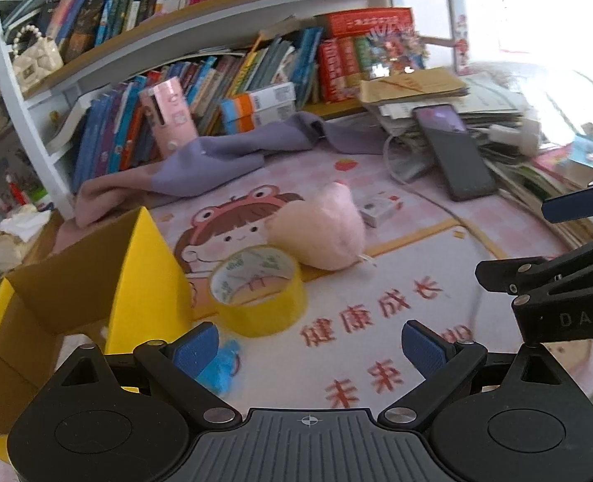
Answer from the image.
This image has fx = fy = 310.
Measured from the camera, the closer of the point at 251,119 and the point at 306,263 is the point at 306,263.
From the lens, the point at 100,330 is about twelve inches away.
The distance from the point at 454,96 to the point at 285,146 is twelve inches.
